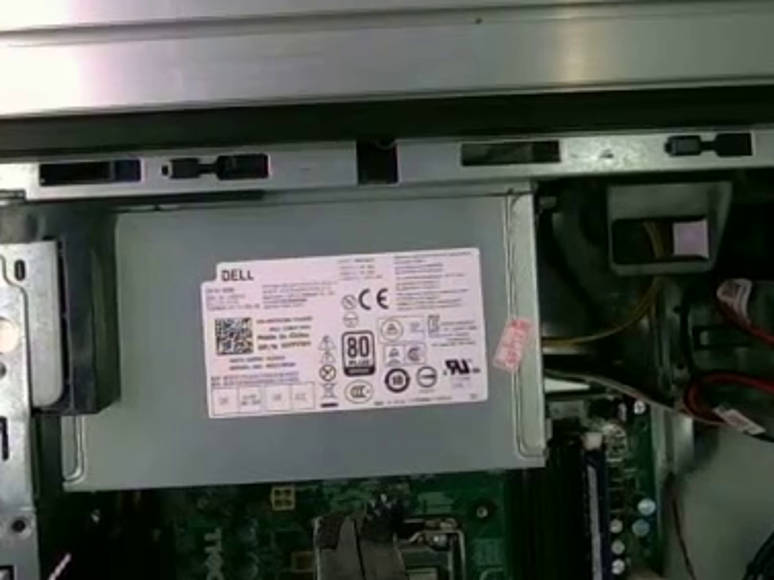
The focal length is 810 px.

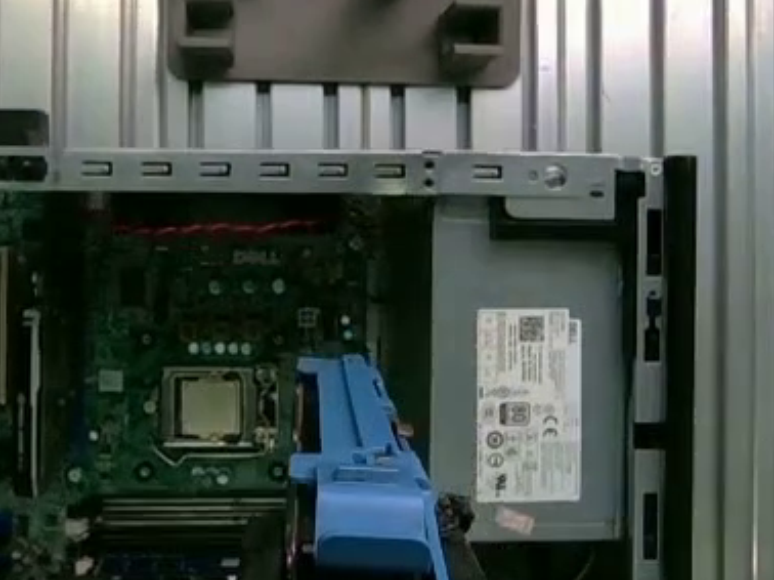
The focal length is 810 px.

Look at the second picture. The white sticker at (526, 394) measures 1.6 inches across.
